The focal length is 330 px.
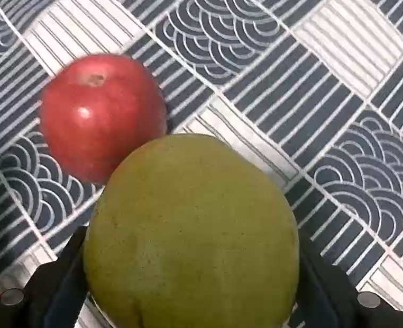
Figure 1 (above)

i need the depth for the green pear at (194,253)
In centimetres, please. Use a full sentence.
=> The green pear at (194,253) appears at a camera distance of 8 centimetres.
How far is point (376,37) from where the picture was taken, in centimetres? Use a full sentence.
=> The range from the camera to point (376,37) is 21 centimetres.
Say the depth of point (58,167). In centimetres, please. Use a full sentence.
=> The depth at point (58,167) is 20 centimetres.
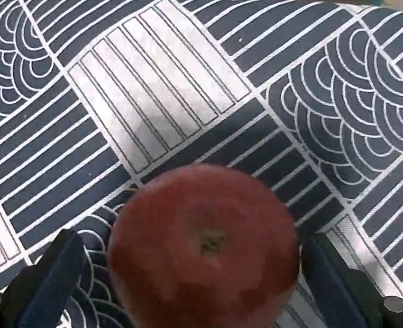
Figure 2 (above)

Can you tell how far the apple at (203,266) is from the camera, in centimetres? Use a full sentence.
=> In camera coordinates, the apple at (203,266) has a depth of 9 centimetres.
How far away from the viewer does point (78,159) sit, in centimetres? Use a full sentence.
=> The distance between the lens and point (78,159) is 16 centimetres.
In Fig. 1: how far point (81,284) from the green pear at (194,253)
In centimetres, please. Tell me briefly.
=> Straight-line distance, point (81,284) to the green pear at (194,253): 4 centimetres.
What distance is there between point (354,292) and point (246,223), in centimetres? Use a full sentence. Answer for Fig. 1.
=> Point (354,292) and point (246,223) are 4 centimetres apart.
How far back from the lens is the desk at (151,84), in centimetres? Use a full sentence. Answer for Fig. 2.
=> From the look of it, the desk at (151,84) is 16 centimetres from the camera.
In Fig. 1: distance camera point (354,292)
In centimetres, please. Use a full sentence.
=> The depth of point (354,292) is 8 centimetres.
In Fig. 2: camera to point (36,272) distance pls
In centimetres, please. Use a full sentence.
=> Relative to the camera, point (36,272) sits at a depth of 8 centimetres.
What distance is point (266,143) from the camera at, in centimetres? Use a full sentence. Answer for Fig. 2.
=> The camera is separated from point (266,143) by 16 centimetres.
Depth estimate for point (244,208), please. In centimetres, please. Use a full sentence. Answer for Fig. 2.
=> The camera is separated from point (244,208) by 10 centimetres.
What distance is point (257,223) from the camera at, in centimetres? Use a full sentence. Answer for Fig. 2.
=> Seen from the camera, point (257,223) lies at a depth of 10 centimetres.
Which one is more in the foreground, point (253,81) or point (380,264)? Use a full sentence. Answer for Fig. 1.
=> Of point (380,264) and point (253,81), the one nearer the lens is point (380,264).
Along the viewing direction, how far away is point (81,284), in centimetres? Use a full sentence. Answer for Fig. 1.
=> Point (81,284) lies at roughly 9 centimetres from the camera.
